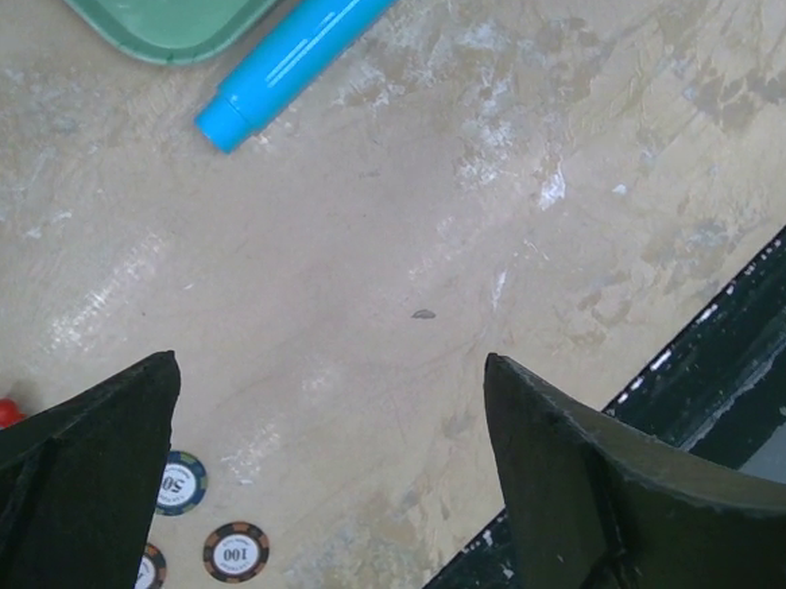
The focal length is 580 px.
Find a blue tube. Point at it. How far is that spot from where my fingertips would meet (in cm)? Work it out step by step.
Where the fingertips would meet: at (330, 366), depth ≈ 14.8 cm
Blue tube: at (275, 77), depth ≈ 28.7 cm
Forward = object depth - fingertip depth = 28.7 - 14.8 = 13.9 cm
Right of the fingertips ≈ -3.5 cm
Down from the fingertips ≈ -12.0 cm
Straight-line distance = √(forward² + right² + down²) = √(13.9² + (-3.5)² + (-12.0)²) = 18.7 cm
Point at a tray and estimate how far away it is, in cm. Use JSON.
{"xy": [175, 26], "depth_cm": 29.8}
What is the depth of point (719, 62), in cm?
36.9
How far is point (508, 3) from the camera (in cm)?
33.5
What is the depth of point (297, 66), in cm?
28.9
